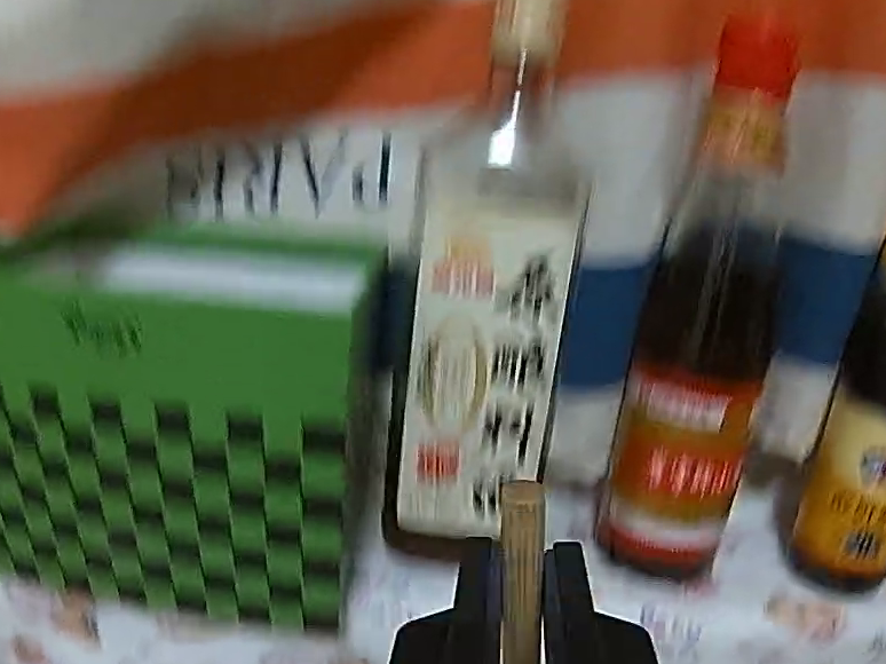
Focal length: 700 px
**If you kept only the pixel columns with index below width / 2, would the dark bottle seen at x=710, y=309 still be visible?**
no

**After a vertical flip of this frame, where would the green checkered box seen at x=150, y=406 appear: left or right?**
left

